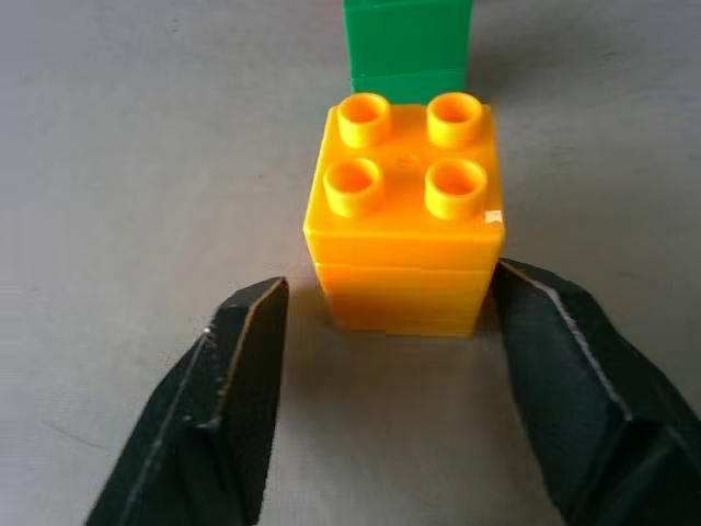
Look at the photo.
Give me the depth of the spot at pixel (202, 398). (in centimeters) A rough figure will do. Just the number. 6
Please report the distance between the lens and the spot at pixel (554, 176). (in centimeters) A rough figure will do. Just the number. 11
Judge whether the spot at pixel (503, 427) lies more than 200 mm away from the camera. No.
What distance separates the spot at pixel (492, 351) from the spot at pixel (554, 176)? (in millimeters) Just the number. 52
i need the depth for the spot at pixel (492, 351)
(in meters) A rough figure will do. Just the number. 0.09
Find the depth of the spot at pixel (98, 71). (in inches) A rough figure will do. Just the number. 6
